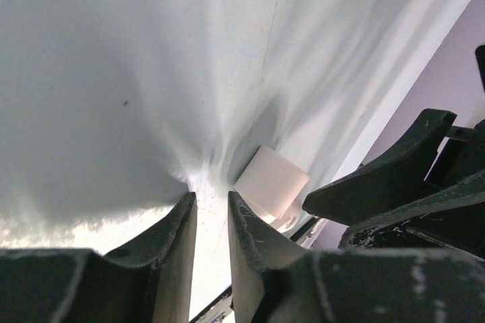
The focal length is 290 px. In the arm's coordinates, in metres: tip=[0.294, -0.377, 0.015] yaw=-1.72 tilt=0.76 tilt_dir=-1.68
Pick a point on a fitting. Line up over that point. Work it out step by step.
Fitting: at (271, 180)
Spot straight below the gripper: (200, 190)
Error right in the image ≈ 0.037 m
Error up in the image ≈ -0.007 m (as if seen from straight overhead; perspective puts the point's pixel above the landing spot)
Image right, in the arm's axes = (cos(yaw), sin(yaw)) = (cos(-1.72), sin(-1.72)) = (-0.149, -0.989)
Image up, in the arm's axes = (-sin(yaw), cos(yaw)) = (0.989, -0.149)
Move = error right · image right + error up · image up = 0.037 · (-0.149, -0.989) + (-0.007) · (0.989, -0.149) = (-0.012, -0.036) m
New position = tip + move = (0.294, -0.377) + (-0.012, -0.036) = (0.282, -0.413) m
Distance to move = √((-0.012)² + (-0.036)²) = 0.038 m
Lined up already (within 0.02 m)? 0.038 ≥ 0.02, so no
